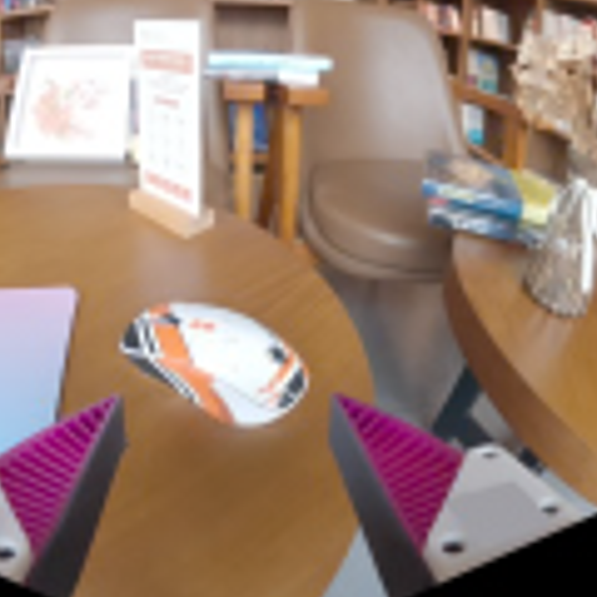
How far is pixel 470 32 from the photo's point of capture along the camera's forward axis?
2277 millimetres

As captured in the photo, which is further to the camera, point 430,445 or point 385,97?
point 385,97

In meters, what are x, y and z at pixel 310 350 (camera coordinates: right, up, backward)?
(0.010, -0.038, -0.316)

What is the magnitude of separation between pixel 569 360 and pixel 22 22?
7.721 feet

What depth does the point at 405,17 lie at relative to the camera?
3.137 ft

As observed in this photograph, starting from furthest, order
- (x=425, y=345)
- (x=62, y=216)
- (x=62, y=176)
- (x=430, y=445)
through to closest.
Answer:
(x=425, y=345) > (x=62, y=176) > (x=62, y=216) > (x=430, y=445)

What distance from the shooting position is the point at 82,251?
0.382 metres

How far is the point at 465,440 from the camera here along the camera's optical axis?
2.530ft

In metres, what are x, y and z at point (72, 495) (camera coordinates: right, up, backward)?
(-0.054, -0.052, -0.091)

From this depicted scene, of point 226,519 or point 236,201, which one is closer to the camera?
point 226,519

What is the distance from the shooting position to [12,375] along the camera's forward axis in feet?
0.800

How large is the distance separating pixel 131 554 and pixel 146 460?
61 millimetres

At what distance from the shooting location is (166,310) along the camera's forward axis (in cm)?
28.6

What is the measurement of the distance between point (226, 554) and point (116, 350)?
0.541 ft

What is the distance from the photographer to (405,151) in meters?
1.036

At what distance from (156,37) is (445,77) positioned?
3.012ft

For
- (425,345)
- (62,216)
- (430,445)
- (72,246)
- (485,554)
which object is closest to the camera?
(485,554)

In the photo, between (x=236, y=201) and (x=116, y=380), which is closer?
(x=116, y=380)

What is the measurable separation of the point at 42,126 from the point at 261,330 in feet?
2.767

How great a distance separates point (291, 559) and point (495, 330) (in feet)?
0.847

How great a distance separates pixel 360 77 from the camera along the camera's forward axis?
0.958 m

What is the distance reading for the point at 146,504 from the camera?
0.202m

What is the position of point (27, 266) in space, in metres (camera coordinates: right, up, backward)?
(-0.250, 0.024, -0.349)
